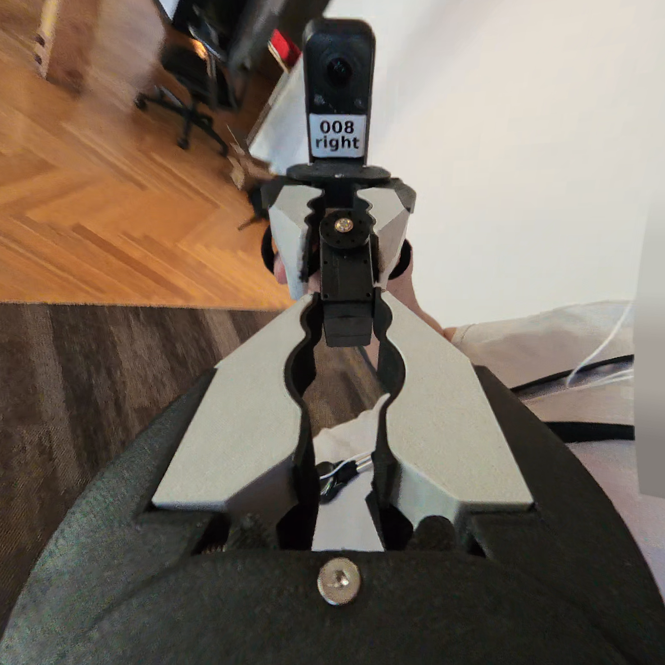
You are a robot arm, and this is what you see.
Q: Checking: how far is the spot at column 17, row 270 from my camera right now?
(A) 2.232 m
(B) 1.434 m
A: B
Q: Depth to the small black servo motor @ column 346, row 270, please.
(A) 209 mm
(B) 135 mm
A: B
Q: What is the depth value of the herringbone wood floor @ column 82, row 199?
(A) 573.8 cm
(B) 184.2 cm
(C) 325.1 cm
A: B
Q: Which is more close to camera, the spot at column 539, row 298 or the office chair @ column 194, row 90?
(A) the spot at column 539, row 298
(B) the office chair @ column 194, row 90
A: A
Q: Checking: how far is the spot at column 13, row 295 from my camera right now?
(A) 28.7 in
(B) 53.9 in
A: B
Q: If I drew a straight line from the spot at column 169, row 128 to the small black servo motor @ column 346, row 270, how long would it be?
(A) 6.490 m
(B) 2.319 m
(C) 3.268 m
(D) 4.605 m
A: C
